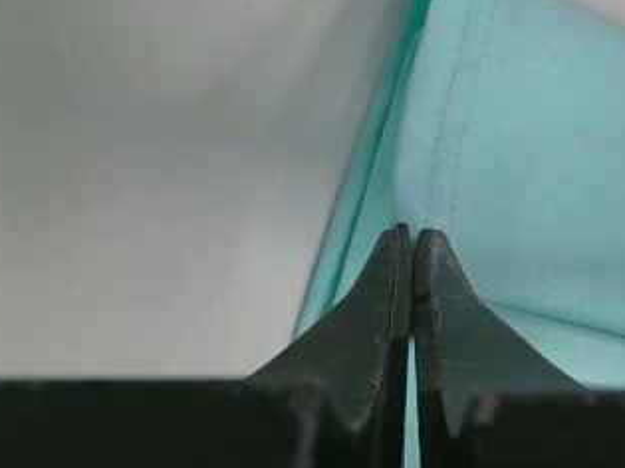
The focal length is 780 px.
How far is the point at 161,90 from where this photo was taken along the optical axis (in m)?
0.185

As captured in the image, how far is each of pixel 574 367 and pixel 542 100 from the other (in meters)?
0.078

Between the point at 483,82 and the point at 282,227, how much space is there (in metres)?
0.063

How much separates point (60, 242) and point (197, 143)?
0.038m

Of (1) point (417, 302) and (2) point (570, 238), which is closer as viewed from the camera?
(1) point (417, 302)

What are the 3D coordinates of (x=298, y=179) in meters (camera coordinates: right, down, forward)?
(-0.003, -0.014, 0.196)

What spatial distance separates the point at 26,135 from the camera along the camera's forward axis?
180 mm

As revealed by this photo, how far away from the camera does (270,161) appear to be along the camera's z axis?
0.635 feet

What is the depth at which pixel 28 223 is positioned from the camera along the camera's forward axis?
18.4 cm

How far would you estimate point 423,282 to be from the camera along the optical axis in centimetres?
11.5

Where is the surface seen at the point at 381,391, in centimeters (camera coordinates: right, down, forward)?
(0.7, 1.5, 7.9)

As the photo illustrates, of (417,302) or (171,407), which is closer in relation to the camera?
(171,407)

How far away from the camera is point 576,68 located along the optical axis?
0.201 meters

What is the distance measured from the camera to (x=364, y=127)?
197mm

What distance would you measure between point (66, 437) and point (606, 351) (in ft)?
0.689

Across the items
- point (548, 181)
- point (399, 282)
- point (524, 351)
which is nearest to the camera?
point (524, 351)

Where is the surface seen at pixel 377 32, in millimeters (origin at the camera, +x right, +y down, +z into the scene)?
(17, -52, 194)

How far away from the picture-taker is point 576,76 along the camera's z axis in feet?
0.661

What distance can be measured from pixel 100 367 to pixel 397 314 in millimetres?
109

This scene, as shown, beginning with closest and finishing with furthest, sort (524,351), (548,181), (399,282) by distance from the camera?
(524,351) < (399,282) < (548,181)

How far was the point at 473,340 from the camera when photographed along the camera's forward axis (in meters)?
0.092

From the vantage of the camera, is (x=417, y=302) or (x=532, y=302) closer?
(x=417, y=302)

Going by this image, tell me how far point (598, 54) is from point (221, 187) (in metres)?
0.108
